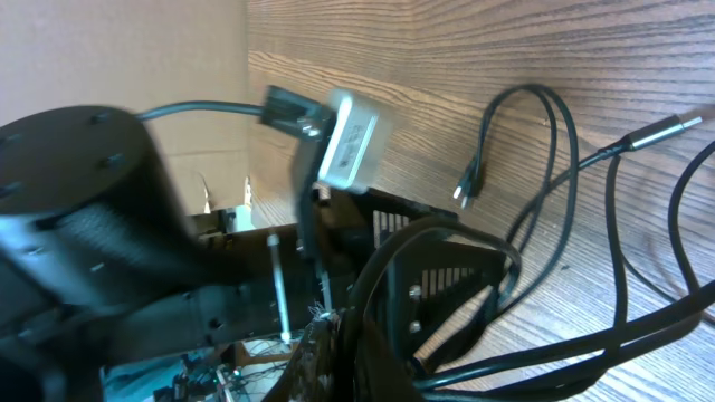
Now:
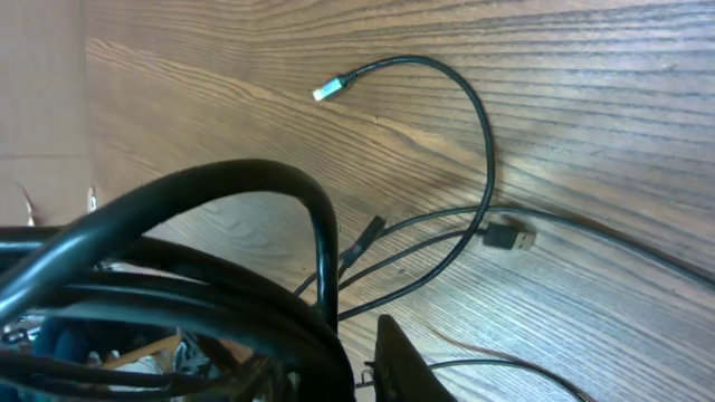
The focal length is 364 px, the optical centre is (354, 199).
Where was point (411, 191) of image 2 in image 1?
[582, 191]
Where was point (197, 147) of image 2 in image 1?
hidden
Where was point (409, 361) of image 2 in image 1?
on the gripper
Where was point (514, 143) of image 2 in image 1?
out of view
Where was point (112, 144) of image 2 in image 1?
[268, 140]
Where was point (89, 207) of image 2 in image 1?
[245, 192]
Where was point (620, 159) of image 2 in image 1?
out of view
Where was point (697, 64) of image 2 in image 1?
out of view
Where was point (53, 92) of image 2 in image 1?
[223, 98]
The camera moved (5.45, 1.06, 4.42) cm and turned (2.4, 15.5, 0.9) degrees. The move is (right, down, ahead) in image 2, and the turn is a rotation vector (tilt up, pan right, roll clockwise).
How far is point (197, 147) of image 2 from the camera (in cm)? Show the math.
Same point in image 1: hidden, so can't triangulate
Depth by eye ≈ 47.2 cm
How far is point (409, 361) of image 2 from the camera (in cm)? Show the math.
Same point in image 1: it moves with the camera, so can't triangulate
Depth by eye ≈ 6.8 cm
